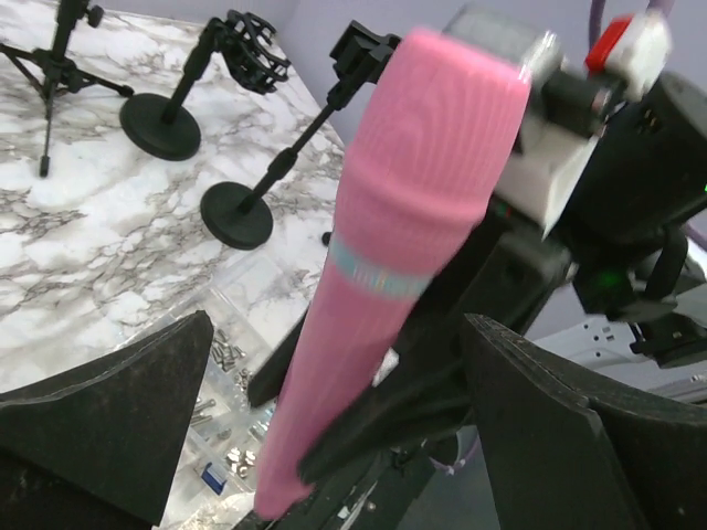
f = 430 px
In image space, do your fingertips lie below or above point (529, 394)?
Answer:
The fingertips appear above point (529, 394) in the image.
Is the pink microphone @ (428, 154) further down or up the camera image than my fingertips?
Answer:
In the camera image, the pink microphone @ (428, 154) appears further up.
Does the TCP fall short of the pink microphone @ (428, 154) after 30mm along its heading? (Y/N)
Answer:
N
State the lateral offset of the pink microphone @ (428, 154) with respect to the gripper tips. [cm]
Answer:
Looks like 2.5cm right.
